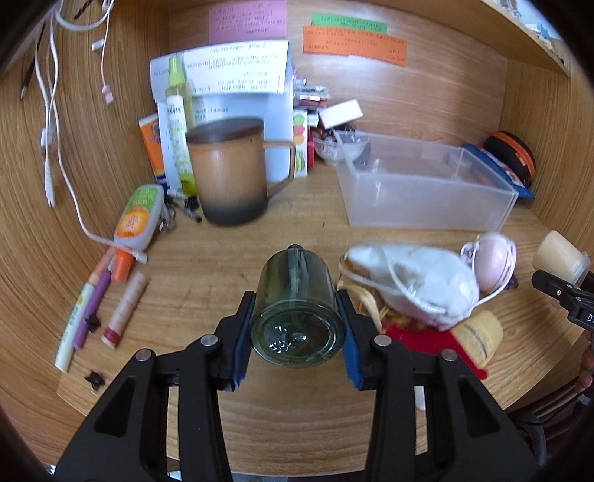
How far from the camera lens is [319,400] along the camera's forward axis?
0.412 feet

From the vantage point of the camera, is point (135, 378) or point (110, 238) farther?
point (110, 238)

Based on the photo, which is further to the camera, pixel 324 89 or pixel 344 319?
pixel 324 89

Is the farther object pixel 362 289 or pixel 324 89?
pixel 324 89

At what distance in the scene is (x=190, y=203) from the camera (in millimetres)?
291

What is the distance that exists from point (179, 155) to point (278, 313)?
0.30 metres

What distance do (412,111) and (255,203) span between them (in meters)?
0.40

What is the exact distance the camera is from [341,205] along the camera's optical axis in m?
0.30

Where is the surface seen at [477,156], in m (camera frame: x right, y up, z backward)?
(0.414, 0.191, -0.374)

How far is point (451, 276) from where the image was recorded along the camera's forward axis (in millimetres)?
125

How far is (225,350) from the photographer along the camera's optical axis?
0.07 meters

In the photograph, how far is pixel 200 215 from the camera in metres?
0.29

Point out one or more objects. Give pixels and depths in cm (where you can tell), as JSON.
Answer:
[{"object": "brown mug", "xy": [228, 171], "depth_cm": 21.9}, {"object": "dark green glass bottle", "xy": [295, 297]}]

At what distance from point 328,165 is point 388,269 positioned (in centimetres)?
30.3

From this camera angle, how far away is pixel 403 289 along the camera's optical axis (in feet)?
0.42

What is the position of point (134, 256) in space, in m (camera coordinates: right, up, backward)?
(-0.183, -0.019, -0.210)

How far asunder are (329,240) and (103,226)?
0.28m

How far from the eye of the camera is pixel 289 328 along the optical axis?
0.09 m
